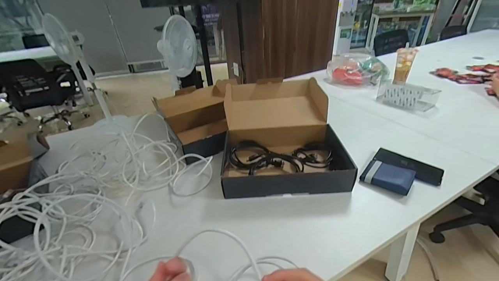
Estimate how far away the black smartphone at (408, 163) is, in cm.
64.2
